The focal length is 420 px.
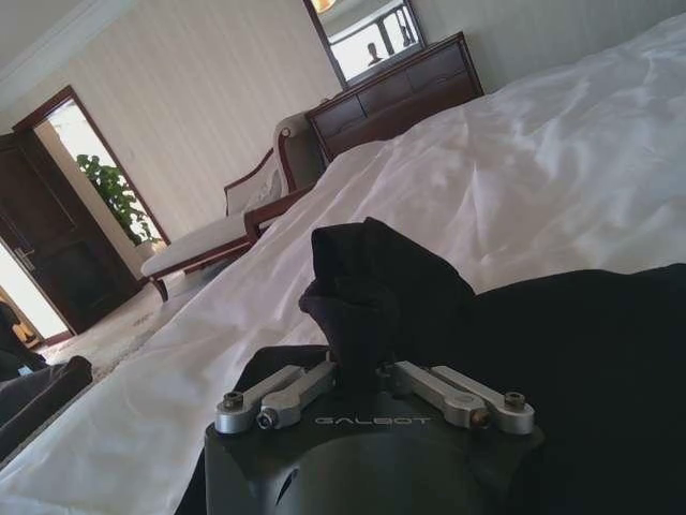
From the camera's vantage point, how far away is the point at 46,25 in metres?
3.510

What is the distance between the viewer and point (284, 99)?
3.457 m

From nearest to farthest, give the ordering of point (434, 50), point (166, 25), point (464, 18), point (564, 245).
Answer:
point (564, 245) → point (434, 50) → point (464, 18) → point (166, 25)

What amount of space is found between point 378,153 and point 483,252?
0.938 m

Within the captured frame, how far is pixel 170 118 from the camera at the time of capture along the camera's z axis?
147.89 inches

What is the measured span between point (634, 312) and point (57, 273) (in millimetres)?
4800

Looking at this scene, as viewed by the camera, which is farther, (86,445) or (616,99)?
(616,99)

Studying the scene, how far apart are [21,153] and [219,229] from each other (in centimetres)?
241.9

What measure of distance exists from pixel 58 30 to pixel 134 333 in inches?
106.94

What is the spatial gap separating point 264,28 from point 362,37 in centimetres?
79.2

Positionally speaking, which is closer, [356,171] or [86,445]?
[86,445]

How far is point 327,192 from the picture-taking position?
1024 mm

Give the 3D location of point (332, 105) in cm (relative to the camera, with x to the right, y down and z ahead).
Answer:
(-3.9, -108.6, 292.9)

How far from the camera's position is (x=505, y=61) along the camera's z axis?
117.67 inches

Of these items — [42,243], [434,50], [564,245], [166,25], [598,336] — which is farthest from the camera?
[42,243]

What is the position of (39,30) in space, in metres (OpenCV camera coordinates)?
(-2.537, -1.958, 3.540)

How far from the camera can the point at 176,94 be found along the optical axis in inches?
143.79

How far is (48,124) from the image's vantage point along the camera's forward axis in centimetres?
441.5

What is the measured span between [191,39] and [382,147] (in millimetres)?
2805

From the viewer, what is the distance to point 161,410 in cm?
39.6

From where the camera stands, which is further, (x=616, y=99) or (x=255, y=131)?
(x=255, y=131)

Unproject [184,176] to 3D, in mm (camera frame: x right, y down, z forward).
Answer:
(-1454, -804, 3975)

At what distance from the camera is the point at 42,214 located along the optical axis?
4.089 metres
